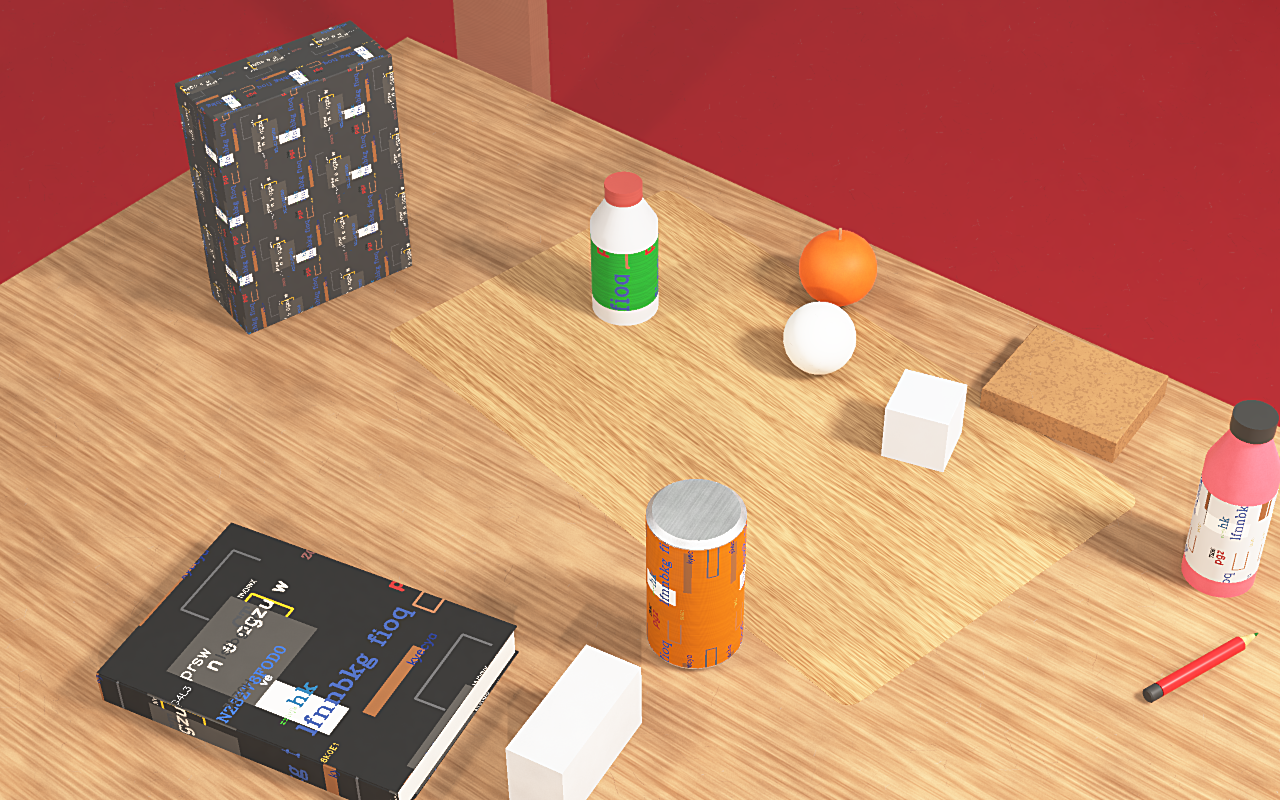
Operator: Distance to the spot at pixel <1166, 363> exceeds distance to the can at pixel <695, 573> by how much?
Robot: 1.75 m.
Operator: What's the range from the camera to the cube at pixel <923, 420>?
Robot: 1.57 m.
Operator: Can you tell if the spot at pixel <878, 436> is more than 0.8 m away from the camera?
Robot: Yep.
